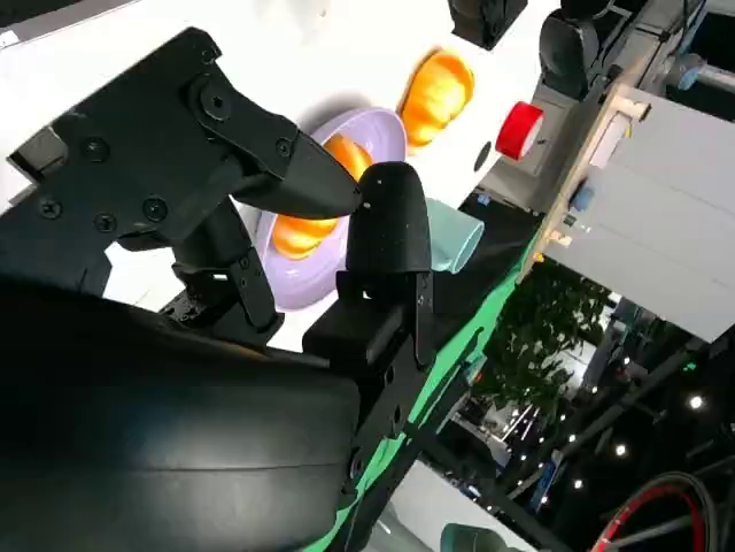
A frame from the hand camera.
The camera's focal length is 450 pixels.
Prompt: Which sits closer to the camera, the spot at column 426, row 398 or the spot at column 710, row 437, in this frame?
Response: spot at column 426, row 398

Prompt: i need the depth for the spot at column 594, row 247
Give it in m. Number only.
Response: 2.47

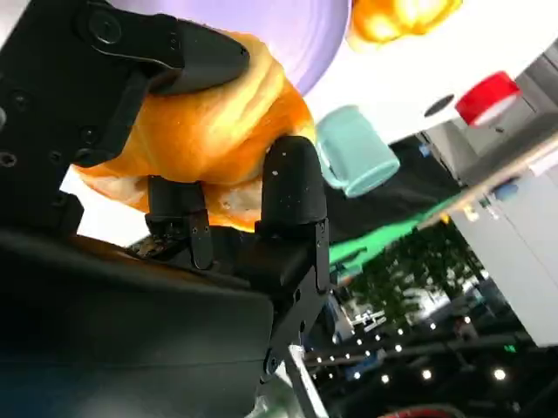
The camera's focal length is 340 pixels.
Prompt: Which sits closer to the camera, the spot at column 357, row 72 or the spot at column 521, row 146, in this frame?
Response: spot at column 357, row 72

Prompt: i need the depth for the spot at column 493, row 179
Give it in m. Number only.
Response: 1.84

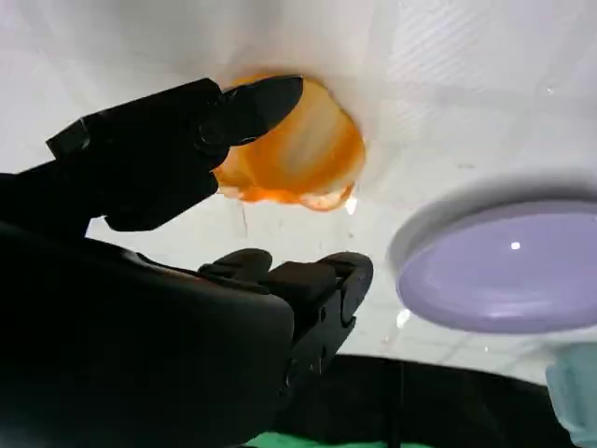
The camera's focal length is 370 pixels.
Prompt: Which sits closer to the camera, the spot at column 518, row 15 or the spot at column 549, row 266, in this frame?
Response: spot at column 518, row 15

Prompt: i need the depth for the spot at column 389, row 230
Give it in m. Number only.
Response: 0.29

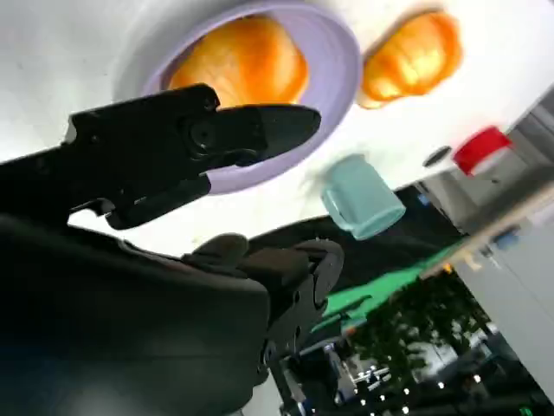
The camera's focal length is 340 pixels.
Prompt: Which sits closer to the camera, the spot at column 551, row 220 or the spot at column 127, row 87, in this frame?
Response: spot at column 127, row 87

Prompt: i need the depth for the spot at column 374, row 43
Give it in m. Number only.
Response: 0.31

